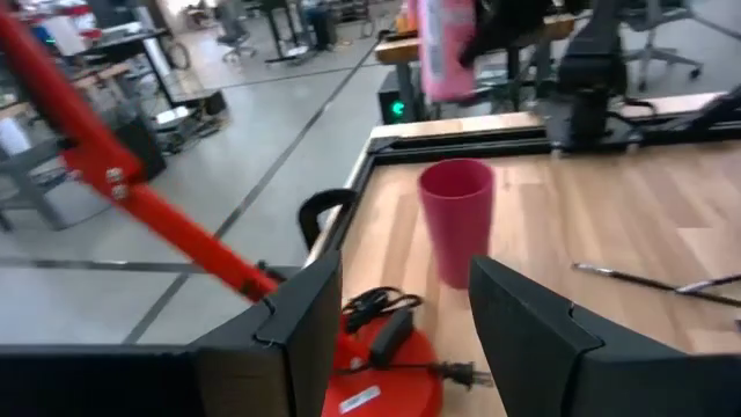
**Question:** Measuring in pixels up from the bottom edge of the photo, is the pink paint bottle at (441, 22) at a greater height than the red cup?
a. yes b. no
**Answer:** a

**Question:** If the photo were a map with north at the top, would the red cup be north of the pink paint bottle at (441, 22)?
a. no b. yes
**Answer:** a

